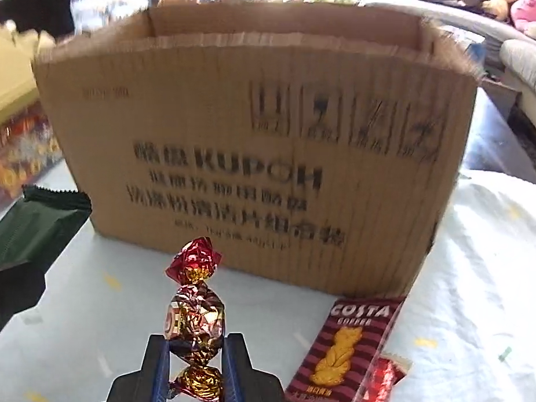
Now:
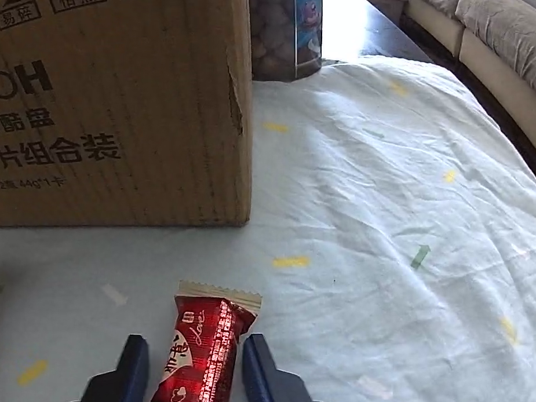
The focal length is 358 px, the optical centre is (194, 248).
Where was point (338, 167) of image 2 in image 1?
[463, 276]
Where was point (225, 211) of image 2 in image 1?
[391, 297]
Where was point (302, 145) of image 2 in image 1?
[442, 253]
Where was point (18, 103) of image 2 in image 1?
[287, 188]
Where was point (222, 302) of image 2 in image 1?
[388, 361]
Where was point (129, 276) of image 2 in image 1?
[315, 329]
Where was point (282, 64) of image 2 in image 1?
hidden
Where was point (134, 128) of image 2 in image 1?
[363, 232]
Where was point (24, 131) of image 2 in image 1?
[278, 207]
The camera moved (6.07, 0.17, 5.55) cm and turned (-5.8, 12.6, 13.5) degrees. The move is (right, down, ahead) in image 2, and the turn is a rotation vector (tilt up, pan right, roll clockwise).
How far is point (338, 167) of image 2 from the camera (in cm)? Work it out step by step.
In image 1: (463, 276)
Lens distortion: too large to triangulate
Depth ≈ 17.7 cm
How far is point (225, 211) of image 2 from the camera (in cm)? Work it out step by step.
In image 1: (391, 297)
Lens distortion: too large to triangulate
Depth ≈ 15.0 cm
